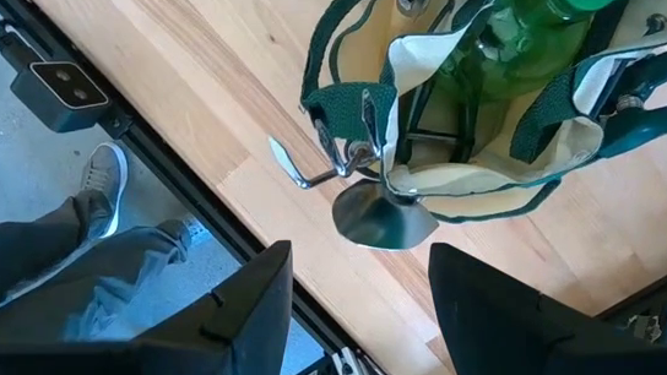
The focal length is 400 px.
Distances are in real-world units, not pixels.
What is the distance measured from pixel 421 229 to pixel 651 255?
10.34 inches

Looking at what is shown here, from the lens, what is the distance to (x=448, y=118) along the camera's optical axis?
29.5 cm

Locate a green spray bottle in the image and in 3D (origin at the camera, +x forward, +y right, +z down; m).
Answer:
(514, 48), at (0.210, 0.095, -0.073)

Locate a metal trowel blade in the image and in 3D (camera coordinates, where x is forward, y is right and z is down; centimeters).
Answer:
[385,213], at (17.6, 2.3, 1.2)

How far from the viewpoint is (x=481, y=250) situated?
0.337 metres

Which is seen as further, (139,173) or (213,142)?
(139,173)

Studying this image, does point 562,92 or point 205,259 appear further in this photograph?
point 205,259

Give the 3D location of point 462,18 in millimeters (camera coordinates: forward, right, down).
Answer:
(165, 53, -69)

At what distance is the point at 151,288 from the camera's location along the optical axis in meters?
1.349

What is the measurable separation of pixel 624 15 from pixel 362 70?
12.8 cm

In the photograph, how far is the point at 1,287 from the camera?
855 mm

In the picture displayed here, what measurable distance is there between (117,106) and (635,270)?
17.66 inches

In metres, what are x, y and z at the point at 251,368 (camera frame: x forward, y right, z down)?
(0.066, -0.014, 0.031)

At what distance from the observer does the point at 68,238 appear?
1045 millimetres

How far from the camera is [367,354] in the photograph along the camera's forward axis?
1.246 ft

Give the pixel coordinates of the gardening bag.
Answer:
[491, 158]

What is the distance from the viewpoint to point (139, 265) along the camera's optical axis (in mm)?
1046

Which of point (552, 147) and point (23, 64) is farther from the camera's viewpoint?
point (23, 64)

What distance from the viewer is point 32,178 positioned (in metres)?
1.285

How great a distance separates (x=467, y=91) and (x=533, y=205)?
0.299ft
